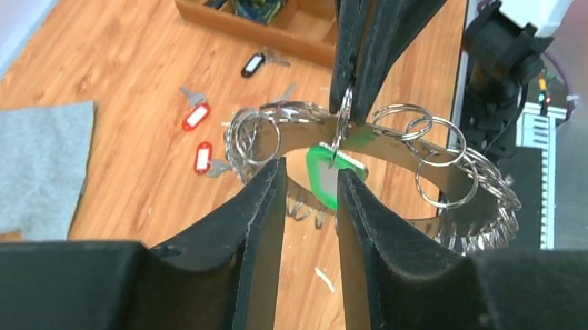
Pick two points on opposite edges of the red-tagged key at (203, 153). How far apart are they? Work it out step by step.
Physical span ≈ 4.4 cm
Edges: (203, 142), (203, 173)
Span in pixels = 173 − 142 = 31 px
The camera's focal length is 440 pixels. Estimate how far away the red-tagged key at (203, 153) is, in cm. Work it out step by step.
Depth = focal length × physical span / span in pixels = 440 × 4.4 / 31 = 62.5 cm
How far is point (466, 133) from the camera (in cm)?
56.3
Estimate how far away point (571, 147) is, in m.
0.55
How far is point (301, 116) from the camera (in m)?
0.17
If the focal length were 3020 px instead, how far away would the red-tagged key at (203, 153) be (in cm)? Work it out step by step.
Depth = focal length × physical span / span in pixels = 3020 × 4.4 / 31 = 428.6 cm
